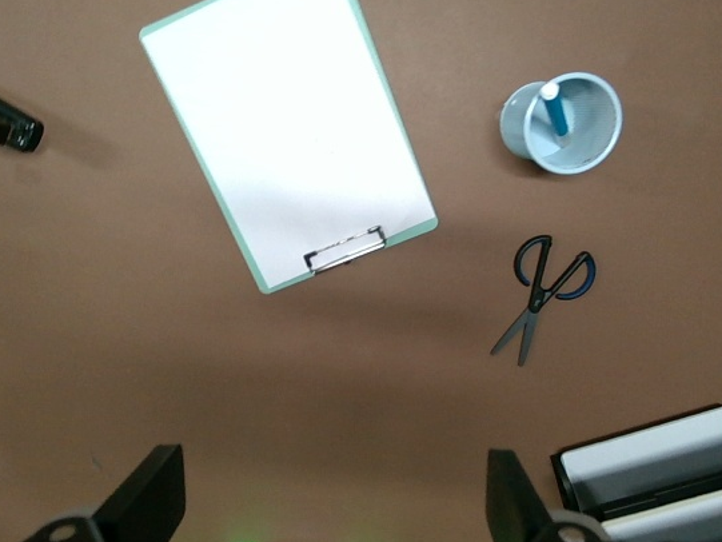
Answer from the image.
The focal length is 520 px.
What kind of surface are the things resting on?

A plain brown surface

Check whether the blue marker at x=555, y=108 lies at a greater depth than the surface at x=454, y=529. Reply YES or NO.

NO

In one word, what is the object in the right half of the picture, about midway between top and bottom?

Scissors

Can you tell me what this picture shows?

A view from above of a clipboard with white paper, a pair of scissors, and a mesh cup holding a blue pen or marker, with dark gripper fingers at the bottom edge.

